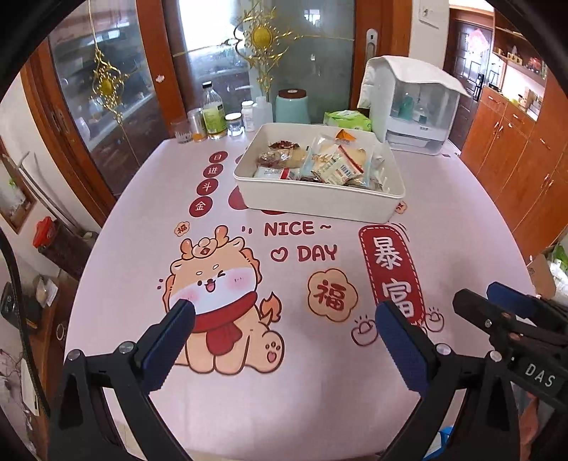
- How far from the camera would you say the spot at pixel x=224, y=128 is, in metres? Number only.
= 0.639
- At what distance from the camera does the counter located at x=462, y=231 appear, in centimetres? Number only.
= 38.5
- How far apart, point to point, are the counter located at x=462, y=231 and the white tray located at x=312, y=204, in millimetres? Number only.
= 369
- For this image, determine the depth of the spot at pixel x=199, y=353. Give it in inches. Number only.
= 10.9
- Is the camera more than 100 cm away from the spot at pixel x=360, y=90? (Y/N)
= N.
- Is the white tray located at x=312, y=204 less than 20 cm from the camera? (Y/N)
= N.
